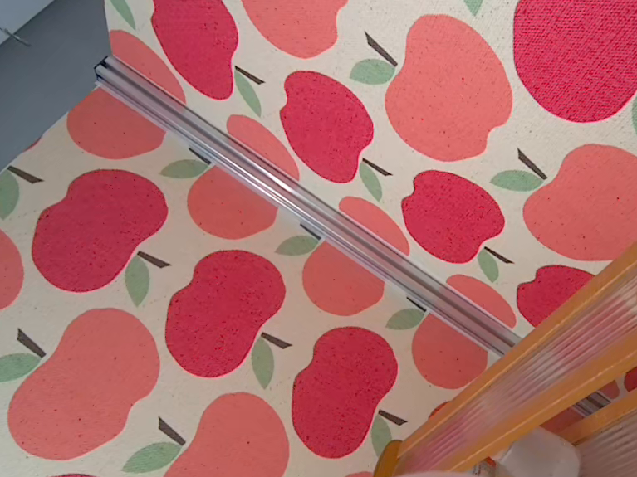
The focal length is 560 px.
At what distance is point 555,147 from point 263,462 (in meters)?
0.55

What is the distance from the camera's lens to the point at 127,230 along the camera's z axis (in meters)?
0.88

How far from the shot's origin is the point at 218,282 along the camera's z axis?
0.87 meters

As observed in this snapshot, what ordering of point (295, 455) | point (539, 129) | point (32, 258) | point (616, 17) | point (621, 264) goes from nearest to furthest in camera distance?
point (621, 264) → point (616, 17) → point (539, 129) → point (295, 455) → point (32, 258)

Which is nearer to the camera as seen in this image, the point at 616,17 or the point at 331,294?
the point at 616,17

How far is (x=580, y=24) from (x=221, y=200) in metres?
0.61

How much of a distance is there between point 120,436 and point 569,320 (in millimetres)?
605

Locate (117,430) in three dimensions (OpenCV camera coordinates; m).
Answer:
(-0.253, 0.238, 0.771)

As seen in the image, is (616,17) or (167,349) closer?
(616,17)

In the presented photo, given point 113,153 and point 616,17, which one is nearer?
point 616,17

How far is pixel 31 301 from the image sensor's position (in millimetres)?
820

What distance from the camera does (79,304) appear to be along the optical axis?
82.8 cm

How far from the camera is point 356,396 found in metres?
0.84

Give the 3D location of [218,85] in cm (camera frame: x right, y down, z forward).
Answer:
(-13.4, -20.4, 86.3)

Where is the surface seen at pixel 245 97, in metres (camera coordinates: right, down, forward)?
(-0.095, -0.186, 0.843)

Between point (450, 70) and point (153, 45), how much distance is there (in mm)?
490

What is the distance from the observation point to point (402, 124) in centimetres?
68.1

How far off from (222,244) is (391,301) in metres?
0.28

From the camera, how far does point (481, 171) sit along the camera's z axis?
25.69 inches

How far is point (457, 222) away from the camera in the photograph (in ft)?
2.45

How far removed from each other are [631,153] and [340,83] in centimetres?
35.0

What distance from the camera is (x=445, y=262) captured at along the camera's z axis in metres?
0.83

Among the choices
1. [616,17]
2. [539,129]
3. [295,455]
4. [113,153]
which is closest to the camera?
[616,17]
